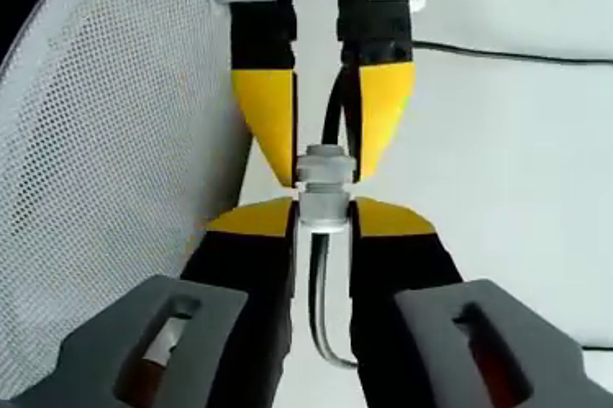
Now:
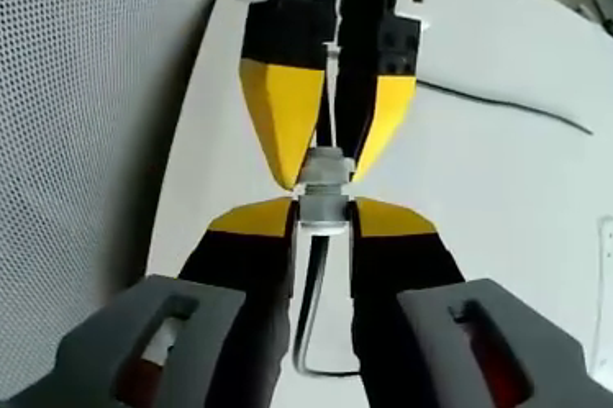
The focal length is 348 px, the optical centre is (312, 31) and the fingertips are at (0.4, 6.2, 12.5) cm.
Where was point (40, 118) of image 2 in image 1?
[122, 135]
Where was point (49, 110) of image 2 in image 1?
[130, 127]
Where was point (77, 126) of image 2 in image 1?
[159, 139]
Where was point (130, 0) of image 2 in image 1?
[193, 20]
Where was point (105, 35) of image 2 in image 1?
[176, 54]
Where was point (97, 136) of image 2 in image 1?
[178, 145]
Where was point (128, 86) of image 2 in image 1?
[204, 96]
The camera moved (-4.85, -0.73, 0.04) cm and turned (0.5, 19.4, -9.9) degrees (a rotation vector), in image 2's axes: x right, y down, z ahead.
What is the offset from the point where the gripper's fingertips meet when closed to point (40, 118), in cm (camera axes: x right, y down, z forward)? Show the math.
Match in image 1: (122, 135)
Lens distortion: too large to triangulate
Depth ≈ 15.3 cm
Right of the camera ≈ -16.0 cm
Down from the camera ≈ 5.1 cm
From the fingertips = (right, down, depth) − fingertips = (-16.0, 5.1, 15.3) − (0.4, 6.2, 12.5) = (-16.4, -1.1, 2.8) cm
Between the fingers? no
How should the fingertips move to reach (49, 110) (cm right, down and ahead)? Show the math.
Match in image 1: (130, 127)
Lens distortion: too large to triangulate
Depth ≈ 16.2 cm
Right of the camera ≈ -15.9 cm
Down from the camera ≈ 4.8 cm
From the fingertips = (right, down, depth) − fingertips = (-15.9, 4.8, 16.2) − (0.4, 6.2, 12.5) = (-16.3, -1.4, 3.7) cm
Between the fingers? no
